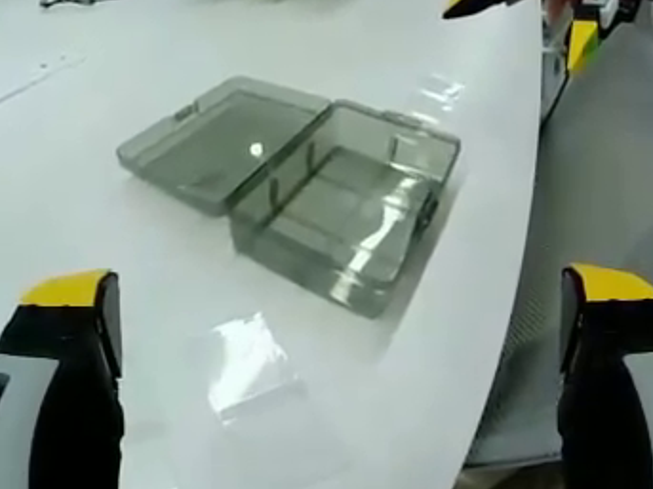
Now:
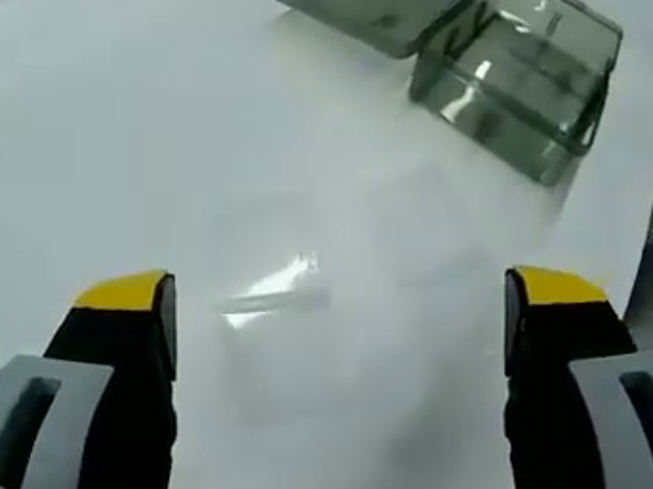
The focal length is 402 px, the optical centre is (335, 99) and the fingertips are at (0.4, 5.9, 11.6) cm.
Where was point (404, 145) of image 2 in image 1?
[228, 297]
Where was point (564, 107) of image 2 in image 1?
[390, 240]
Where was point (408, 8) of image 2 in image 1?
[231, 165]
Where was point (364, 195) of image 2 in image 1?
[186, 351]
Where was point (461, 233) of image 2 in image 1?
[283, 375]
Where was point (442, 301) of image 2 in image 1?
[266, 435]
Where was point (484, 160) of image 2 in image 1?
[309, 301]
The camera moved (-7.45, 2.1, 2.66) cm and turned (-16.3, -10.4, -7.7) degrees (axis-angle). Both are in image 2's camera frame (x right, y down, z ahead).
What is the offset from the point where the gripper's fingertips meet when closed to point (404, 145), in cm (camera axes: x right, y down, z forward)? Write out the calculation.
Same point in image 1: (228, 297)
Lens distortion: too large to triangulate
Depth ≈ 22.9 cm
Right of the camera = (x − centre x) × depth ÷ focal length = (404 − 335) × 22.9 ÷ 402 = 3.9 cm
Down from the camera = (y − centre y) × depth ÷ focal length = (145 − 99) × 22.9 ÷ 402 = 2.6 cm
From the fingertips = (right, down, depth) − fingertips = (3.9, 2.6, 22.9) − (0.4, 5.9, 11.6) = (3.5, -3.3, 11.3) cm
If I closed now, would that point be between the fingertips? no
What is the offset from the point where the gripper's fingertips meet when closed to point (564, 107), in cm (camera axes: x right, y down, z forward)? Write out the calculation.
Same point in image 1: (390, 240)
Lens distortion: too large to triangulate
Depth ≈ 26.1 cm
Right of the camera ≈ 16.8 cm
Down from the camera ≈ 0.6 cm
From the fingertips = (right, down, depth) − fingertips = (16.8, 0.6, 26.1) − (0.4, 5.9, 11.6) = (16.4, -5.3, 14.5) cm
If I closed now, would that point be between the fingertips? no
